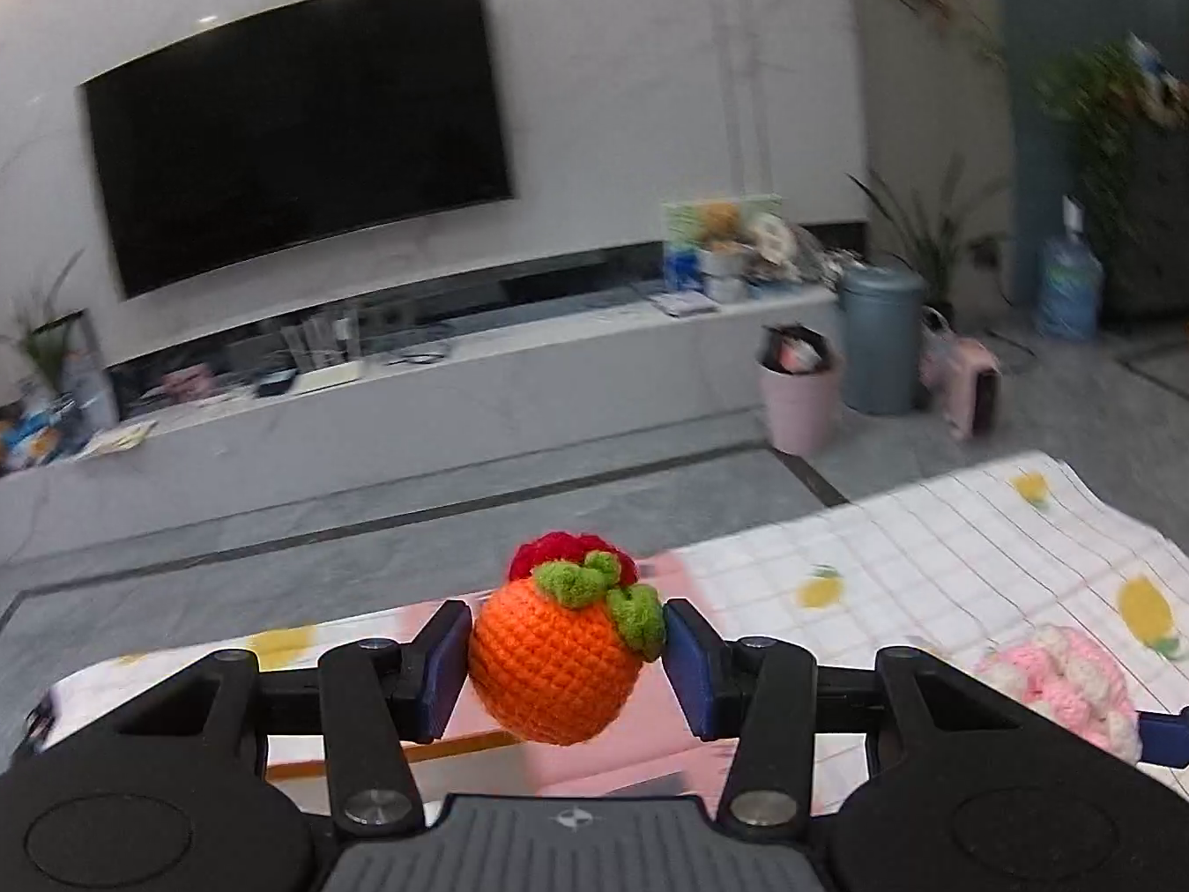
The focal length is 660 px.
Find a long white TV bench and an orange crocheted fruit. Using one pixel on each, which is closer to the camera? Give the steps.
Long white TV bench: at (395, 418), depth ~ 166.9 cm
Orange crocheted fruit: at (558, 665), depth ~ 12.0 cm
Depths: 12.0 < 166.9
Closer: orange crocheted fruit
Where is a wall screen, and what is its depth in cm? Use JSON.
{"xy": [298, 127], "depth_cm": 142.9}
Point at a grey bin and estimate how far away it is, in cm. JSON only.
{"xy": [880, 338], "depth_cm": 161.2}
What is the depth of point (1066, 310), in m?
1.959
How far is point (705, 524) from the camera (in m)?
1.387
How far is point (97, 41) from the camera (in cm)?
121.3
